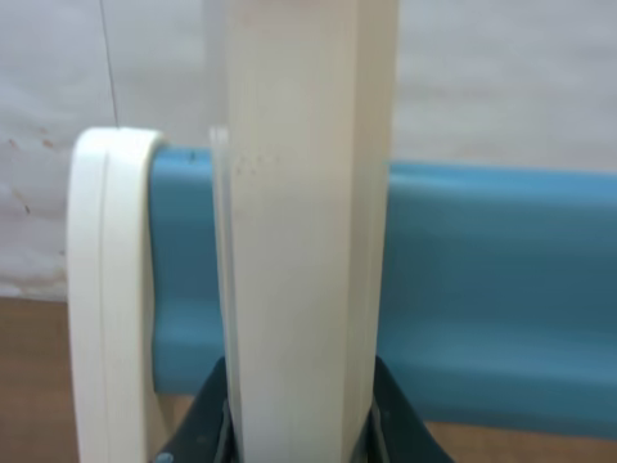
Input: How much extra distance from the camera does the spot at column 21, row 212 have compared with the pipette located at column 300, row 193 (centimetres)? Use a full sentence.
Output: The front-to-back separation from the pipette located at column 300, row 193 back to the spot at column 21, row 212 is 37.2 cm.
Input: How much extra distance from the camera does the spot at column 528, row 129 have compared with the spot at column 157, row 368 (centimetres)? Use a full sentence.
Output: The front-to-back separation from the spot at column 157, row 368 back to the spot at column 528, row 129 is 25.6 cm.
Input: How much extra distance from the camera does the spot at column 52, row 353 have compared with the spot at column 525, row 273 (centimetres)? Use a full sentence.
Output: The front-to-back separation from the spot at column 525, row 273 back to the spot at column 52, row 353 is 30.3 cm.
Input: What's the straight distance from the pipette located at column 300, row 193 over to the spot at column 528, row 129 (centimetres)? Use a full sentence.
Output: Between the pipette located at column 300, row 193 and the spot at column 528, row 129, the distance is 37.4 cm.
Input: How far is the spot at column 554, row 215 from the spot at column 52, row 353 (centimetres)? Use a full sentence.
Output: The Euclidean distance from the spot at column 554, row 215 to the spot at column 52, row 353 measures 45.1 cm.
Input: In the actual world, the spot at column 525, row 273 is how far from the spot at column 157, row 368 (centimetres)? Use a full sentence.
Output: The estimated distance from the spot at column 157, row 368 to the spot at column 525, row 273 is 9.6 cm.
Input: Give me the depth of the spot at column 554, row 215. Answer in centimetres. Use a full sentence.
Output: The spot at column 554, row 215 has a depth from the camera of 9.5 cm.
